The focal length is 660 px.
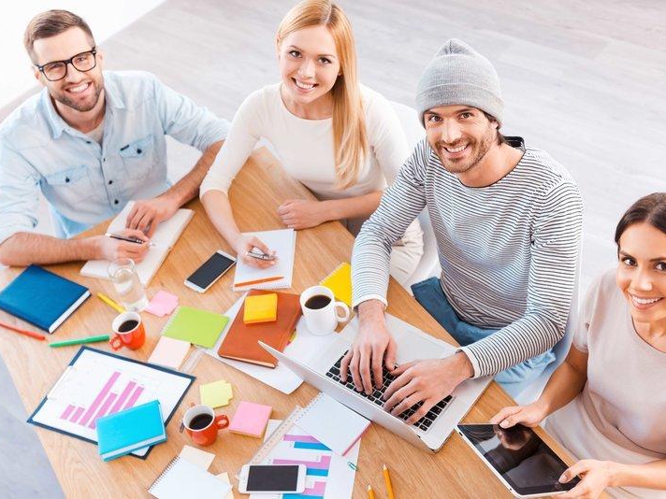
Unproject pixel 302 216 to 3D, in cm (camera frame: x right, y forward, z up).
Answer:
(-9, 201, 10)

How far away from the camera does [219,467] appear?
59.2 inches

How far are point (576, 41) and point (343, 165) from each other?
2.55m

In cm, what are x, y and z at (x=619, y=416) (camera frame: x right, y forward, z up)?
(70, 161, -41)

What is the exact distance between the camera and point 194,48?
4399mm

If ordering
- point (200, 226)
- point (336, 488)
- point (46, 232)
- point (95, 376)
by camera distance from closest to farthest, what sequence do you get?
point (336, 488), point (95, 376), point (200, 226), point (46, 232)

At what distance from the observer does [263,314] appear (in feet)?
5.75

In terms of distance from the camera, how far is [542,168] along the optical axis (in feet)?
5.39

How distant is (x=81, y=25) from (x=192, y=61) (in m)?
2.20

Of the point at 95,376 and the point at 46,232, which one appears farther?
the point at 46,232

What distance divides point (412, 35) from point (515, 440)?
333 centimetres

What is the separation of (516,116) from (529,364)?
204 cm

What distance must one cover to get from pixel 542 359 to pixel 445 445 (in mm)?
550

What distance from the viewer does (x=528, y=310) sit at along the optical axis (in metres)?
1.68

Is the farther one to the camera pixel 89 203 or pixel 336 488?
pixel 89 203

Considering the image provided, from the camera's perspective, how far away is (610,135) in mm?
3394

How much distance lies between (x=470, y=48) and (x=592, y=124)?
6.81ft

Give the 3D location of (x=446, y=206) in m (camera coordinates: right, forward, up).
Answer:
(0.32, 1.84, 0.12)

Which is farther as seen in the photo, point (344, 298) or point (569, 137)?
point (569, 137)

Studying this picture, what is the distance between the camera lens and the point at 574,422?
5.66 ft

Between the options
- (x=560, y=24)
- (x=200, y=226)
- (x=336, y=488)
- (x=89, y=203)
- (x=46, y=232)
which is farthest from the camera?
(x=560, y=24)

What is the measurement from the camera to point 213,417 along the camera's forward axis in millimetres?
1525

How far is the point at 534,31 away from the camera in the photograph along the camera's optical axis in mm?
4099
